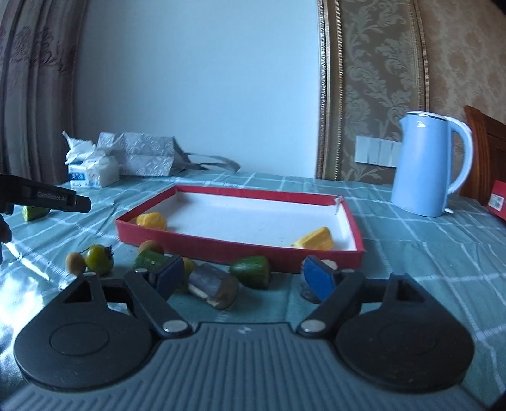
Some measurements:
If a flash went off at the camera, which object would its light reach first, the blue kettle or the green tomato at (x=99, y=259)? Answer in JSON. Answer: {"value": "the green tomato"}
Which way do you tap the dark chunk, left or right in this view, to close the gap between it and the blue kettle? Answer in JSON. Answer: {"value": "right"}
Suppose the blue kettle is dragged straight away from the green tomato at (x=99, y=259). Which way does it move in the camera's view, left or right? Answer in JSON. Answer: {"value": "right"}
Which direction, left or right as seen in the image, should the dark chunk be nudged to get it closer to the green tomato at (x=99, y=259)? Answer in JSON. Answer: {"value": "left"}
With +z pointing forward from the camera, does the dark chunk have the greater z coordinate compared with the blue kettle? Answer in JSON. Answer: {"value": "no"}
